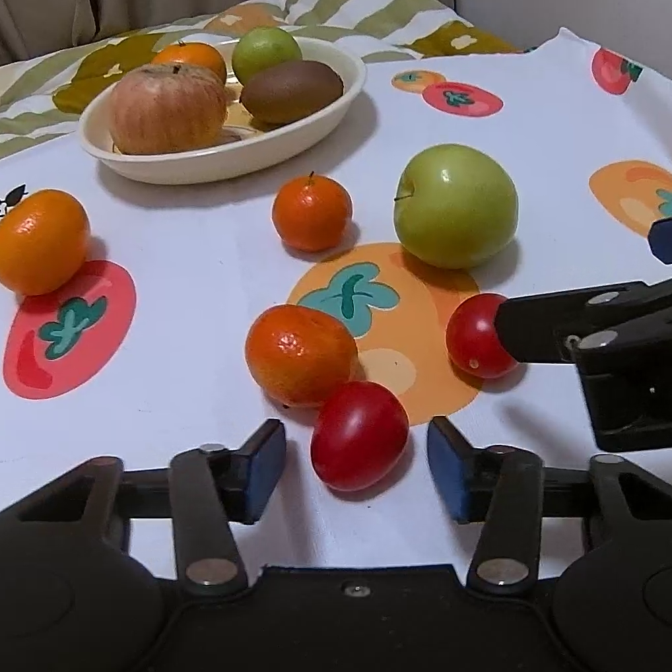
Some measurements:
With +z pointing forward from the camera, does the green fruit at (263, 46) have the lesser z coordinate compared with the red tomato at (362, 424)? No.
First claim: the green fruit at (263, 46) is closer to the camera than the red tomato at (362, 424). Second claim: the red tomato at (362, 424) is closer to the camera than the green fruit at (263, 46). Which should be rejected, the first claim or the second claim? The first claim.
